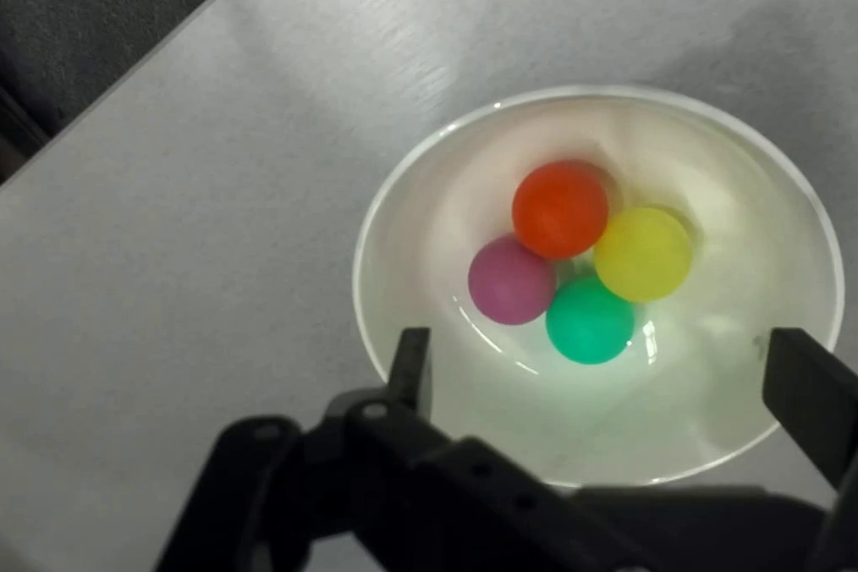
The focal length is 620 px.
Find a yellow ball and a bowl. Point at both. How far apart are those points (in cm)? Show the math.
Yellow ball: pixel (641, 255), depth ≈ 25.5 cm
Bowl: pixel (677, 412), depth ≈ 27.9 cm
Offset in the image plane ≈ 7.4 cm
Depth offset = 27.9 − 25.5 = 2.4 cm
Total distance = √(offset in the image plane² + depth offset²) = √(7.4² + 2.4²) = 7.8 cm
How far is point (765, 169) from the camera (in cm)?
20.9
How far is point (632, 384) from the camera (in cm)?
30.1
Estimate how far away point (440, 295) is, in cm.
30.0
